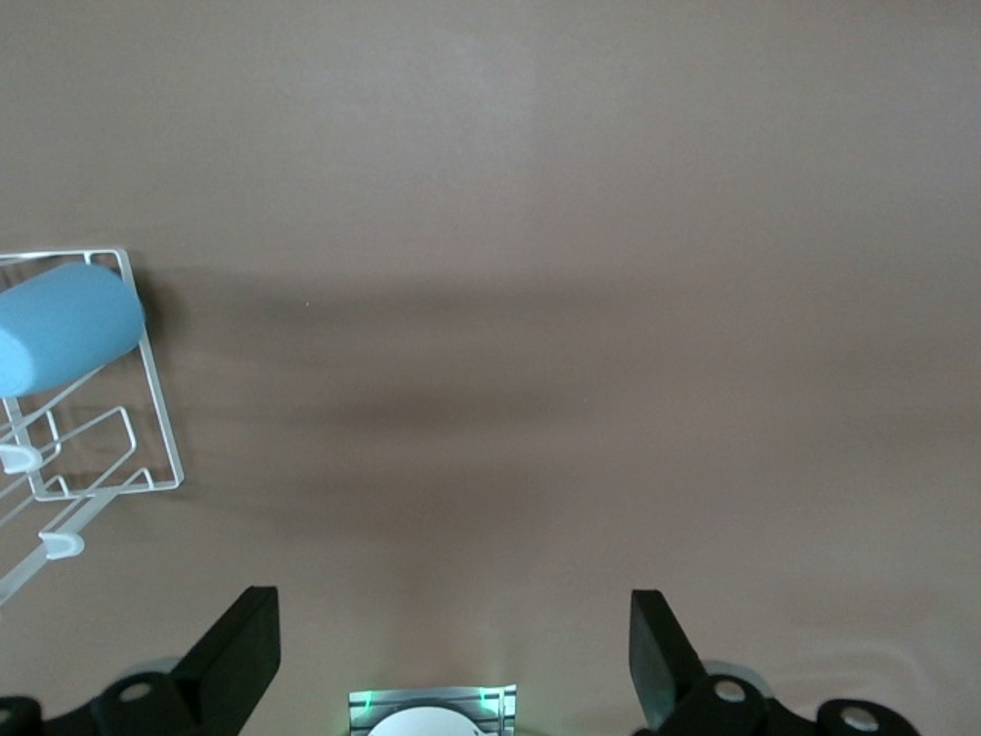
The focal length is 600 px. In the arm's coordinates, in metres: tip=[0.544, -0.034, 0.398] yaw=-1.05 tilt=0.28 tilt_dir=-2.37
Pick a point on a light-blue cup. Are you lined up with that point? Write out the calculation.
Light-blue cup: at (72, 318)
Where the gripper would land: (450, 288)
Error right in the picture ~ -0.274 m
Error up in the picture ~ 0.010 m, after correcting for the viewing angle (in raw pixels, the point is below the landing spot)
Picture right, in the arm's axes = (cos(yaw), sin(yaw)) = (cos(-1.05), sin(-1.05)) = (0.498, -0.867)
Picture up, in the arm's axes = (-sin(yaw), cos(yaw)) = (0.867, 0.498)
Move = error right * picture right + error up * picture up = -0.274 * (0.498, -0.867) + 0.010 * (0.867, 0.498) = (-0.128, 0.243) m
New position = tip + move = (0.544, -0.034) + (-0.128, 0.243) = (0.416, 0.209) m
Distance to move = sqrt((-0.128)**2 + 0.243**2) = 0.275 m
Lined up (within 0.02 m)? 0.275 >= 0.02, so no
